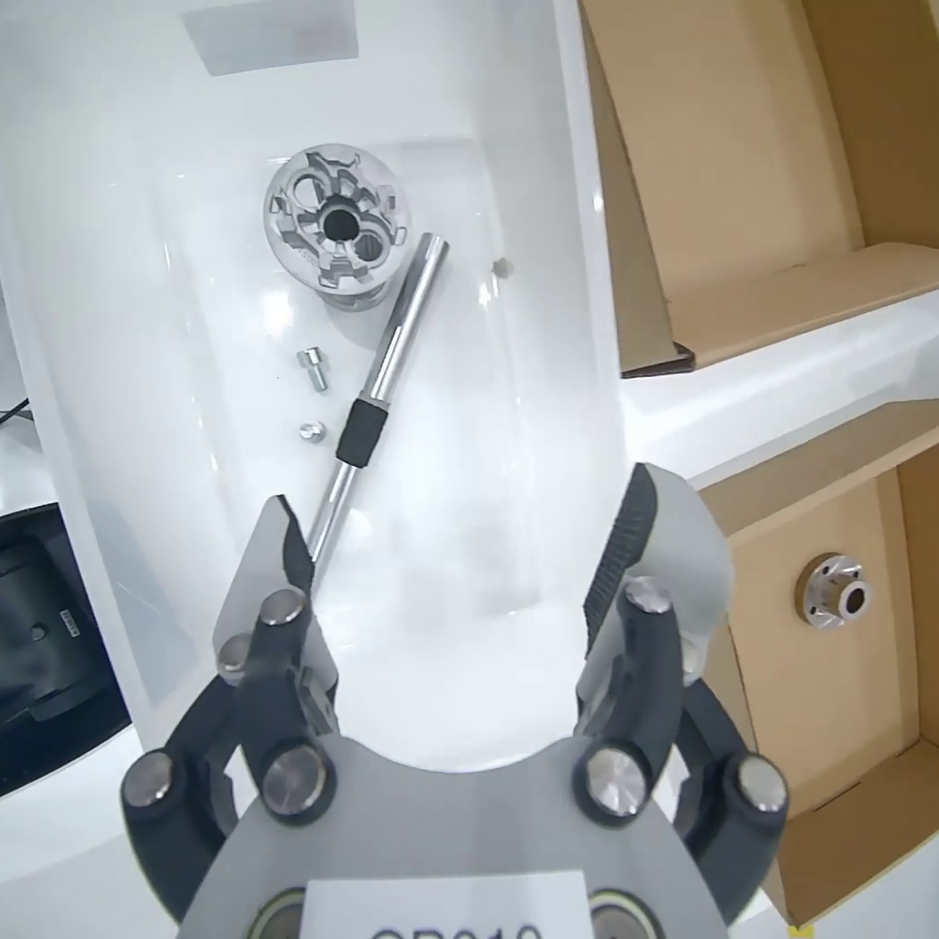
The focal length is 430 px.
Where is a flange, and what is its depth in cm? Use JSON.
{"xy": [828, 592], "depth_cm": 29.7}
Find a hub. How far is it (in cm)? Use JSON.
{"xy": [334, 226], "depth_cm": 17.8}
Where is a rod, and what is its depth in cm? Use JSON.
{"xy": [390, 353], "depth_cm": 23.7}
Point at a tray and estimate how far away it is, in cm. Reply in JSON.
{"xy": [93, 292], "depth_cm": 20.7}
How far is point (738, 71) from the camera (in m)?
0.249
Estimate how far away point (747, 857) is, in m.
0.062
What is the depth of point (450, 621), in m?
0.268
